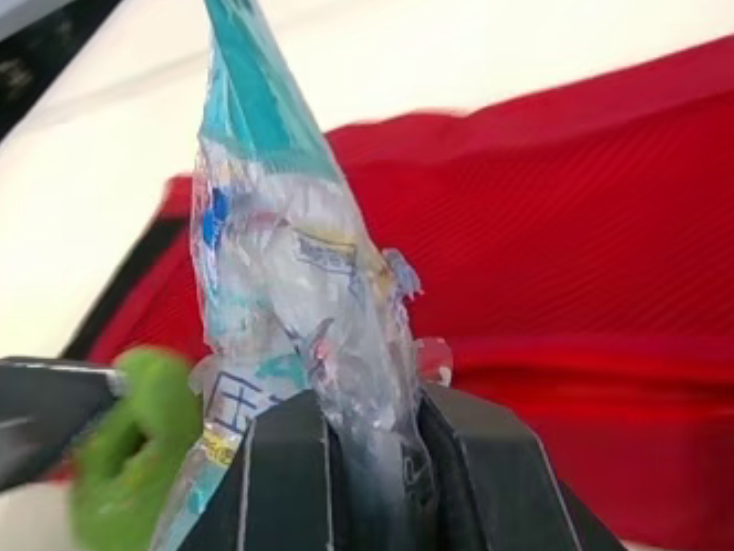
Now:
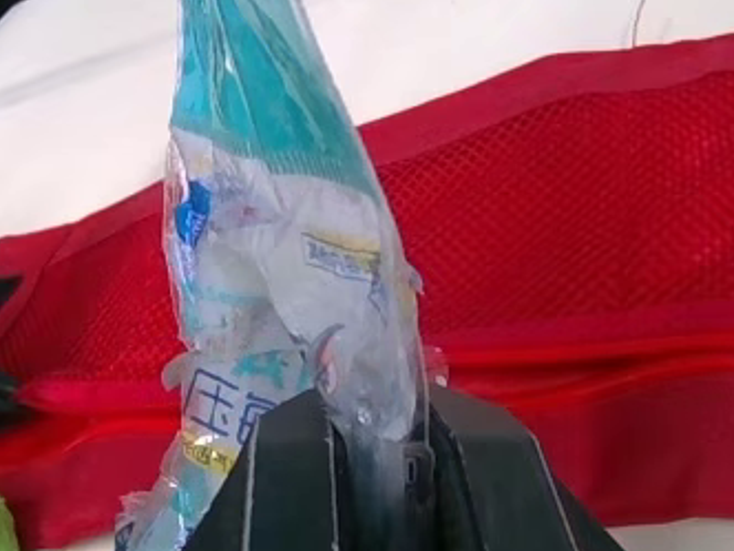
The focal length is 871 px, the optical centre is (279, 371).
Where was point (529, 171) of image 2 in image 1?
[704, 170]
